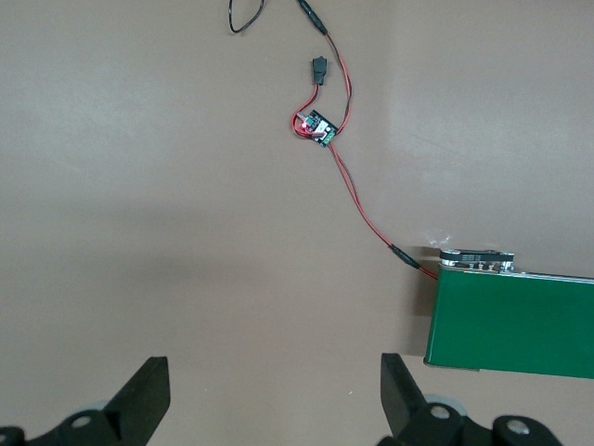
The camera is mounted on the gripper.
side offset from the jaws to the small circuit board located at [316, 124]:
right by 4 centimeters
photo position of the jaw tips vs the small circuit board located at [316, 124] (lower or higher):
lower
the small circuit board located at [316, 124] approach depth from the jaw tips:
40 centimeters
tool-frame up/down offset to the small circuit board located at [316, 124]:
up by 18 centimeters
